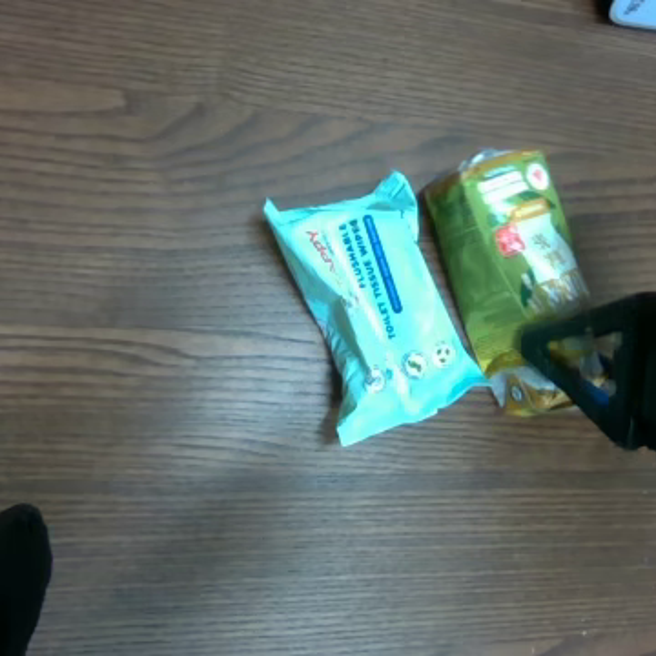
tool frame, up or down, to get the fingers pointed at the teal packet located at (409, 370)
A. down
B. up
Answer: A. down
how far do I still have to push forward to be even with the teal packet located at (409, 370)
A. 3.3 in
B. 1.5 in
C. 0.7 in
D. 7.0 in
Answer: D. 7.0 in
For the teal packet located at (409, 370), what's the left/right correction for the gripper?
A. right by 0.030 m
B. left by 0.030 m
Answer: A. right by 0.030 m
